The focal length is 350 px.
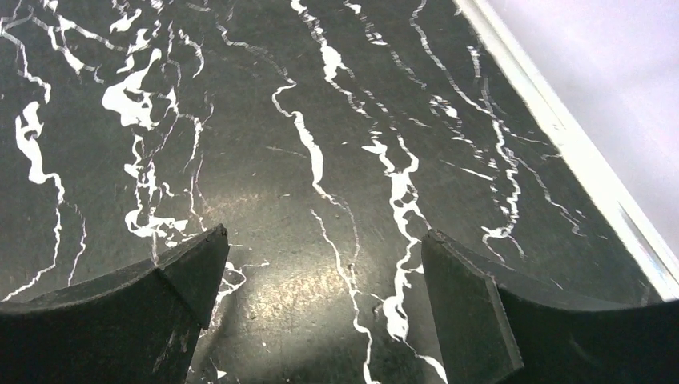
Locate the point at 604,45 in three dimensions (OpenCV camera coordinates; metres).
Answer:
(0.173, -0.099, 0.225)

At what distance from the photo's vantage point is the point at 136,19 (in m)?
0.226

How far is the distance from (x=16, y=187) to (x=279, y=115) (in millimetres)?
141

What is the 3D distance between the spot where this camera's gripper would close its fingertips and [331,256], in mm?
34

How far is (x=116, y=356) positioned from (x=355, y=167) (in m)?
0.147

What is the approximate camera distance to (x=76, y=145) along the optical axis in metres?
0.189

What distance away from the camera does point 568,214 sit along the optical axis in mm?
202

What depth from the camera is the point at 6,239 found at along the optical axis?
0.168m

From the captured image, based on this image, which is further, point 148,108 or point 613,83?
point 613,83

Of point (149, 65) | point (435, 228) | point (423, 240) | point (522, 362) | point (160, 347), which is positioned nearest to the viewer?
point (522, 362)

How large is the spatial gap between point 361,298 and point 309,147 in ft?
0.292

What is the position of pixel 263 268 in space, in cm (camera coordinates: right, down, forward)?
(-3.8, 3.7, 17.4)

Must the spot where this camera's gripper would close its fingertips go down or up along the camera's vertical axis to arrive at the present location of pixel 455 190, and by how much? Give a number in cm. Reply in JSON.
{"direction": "up", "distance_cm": 2.1}

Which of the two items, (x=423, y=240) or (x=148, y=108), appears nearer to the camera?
(x=423, y=240)

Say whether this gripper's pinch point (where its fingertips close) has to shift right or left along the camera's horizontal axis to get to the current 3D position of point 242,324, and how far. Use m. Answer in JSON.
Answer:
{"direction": "left", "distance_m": 0.039}

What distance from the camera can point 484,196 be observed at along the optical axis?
202 mm

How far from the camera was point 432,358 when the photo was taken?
16.6 centimetres

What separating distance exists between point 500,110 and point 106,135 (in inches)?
9.42

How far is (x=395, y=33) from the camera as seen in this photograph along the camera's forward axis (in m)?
0.243

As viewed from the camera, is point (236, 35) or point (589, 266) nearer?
point (589, 266)

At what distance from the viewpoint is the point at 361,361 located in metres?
0.163

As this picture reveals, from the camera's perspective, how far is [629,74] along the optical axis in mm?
217

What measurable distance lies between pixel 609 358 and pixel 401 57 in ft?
0.716

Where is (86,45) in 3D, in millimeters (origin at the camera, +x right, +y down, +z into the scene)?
(-159, -94, 215)

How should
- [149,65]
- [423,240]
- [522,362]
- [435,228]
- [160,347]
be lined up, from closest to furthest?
[522,362] → [160,347] → [423,240] → [435,228] → [149,65]

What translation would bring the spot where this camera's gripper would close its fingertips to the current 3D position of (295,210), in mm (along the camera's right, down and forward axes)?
(-16, -9, 38)
